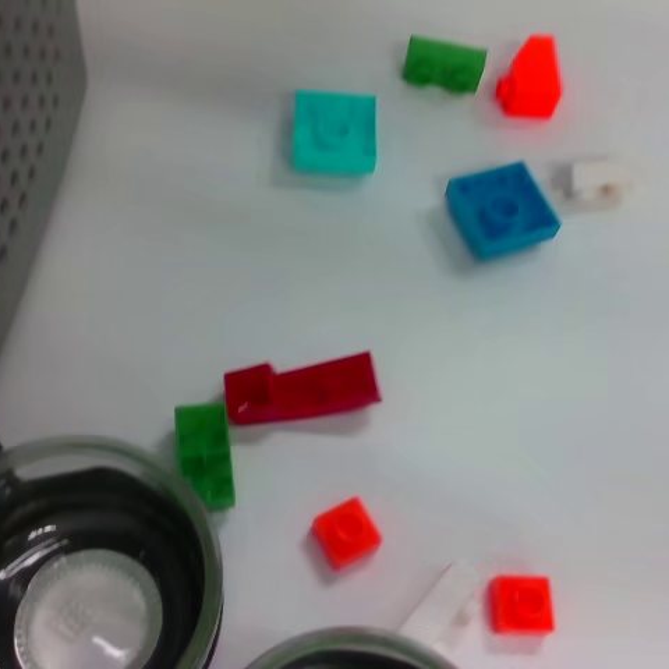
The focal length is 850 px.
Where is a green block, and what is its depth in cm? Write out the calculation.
Position in the image: (204, 455)
Endpoints: (199, 404), (208, 509)
Span in pixels = √((208 - 199)² + (509 - 404)²) = 105 px
Physical span ≈ 3.2 cm
Depth = focal length × physical span / span in pixels = 850 × 3.2 / 105 = 25.9 cm
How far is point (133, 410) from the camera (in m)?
0.271
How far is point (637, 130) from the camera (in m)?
0.348
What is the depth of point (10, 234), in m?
0.254
